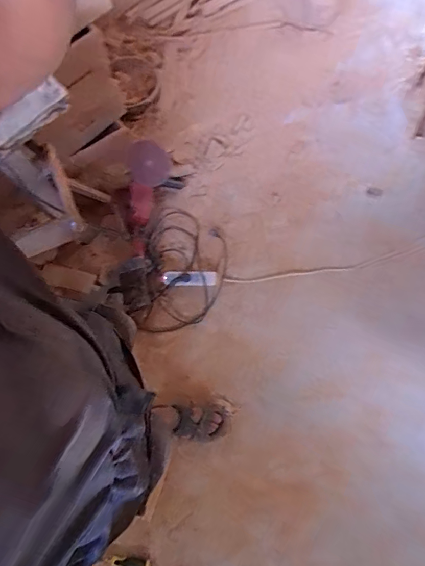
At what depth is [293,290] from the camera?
1511 millimetres

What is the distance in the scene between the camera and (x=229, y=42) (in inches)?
77.68

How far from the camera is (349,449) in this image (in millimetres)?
1319

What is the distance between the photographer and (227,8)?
202.7cm

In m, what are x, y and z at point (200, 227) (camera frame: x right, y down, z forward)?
(-0.048, -0.223, 1.619)

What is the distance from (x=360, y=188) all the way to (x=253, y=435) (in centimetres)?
106.1

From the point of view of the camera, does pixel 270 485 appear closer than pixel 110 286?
Yes

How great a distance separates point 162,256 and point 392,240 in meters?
0.895

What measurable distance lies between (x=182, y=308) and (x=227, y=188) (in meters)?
0.554

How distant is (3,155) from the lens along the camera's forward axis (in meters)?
0.967

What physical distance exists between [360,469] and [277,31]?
194.8 cm

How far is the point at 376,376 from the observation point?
138.9 centimetres

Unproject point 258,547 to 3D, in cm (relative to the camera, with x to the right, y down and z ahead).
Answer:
(14.4, 82.9, 125.5)

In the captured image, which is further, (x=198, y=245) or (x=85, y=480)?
(x=198, y=245)

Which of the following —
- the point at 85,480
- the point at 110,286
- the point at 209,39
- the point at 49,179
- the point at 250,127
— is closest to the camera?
the point at 85,480

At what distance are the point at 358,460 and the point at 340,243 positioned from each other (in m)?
0.784

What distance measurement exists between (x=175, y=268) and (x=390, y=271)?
81.0cm

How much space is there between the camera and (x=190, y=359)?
146.7cm

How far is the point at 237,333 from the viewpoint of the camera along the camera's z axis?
150.7 cm

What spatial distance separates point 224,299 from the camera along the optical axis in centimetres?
154.9

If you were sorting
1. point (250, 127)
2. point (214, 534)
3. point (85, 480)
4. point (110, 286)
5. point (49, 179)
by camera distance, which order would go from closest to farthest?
point (85, 480) → point (49, 179) → point (214, 534) → point (110, 286) → point (250, 127)

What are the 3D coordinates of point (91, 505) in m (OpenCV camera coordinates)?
(-0.125, 0.231, 0.415)

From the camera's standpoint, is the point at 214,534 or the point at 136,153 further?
the point at 136,153
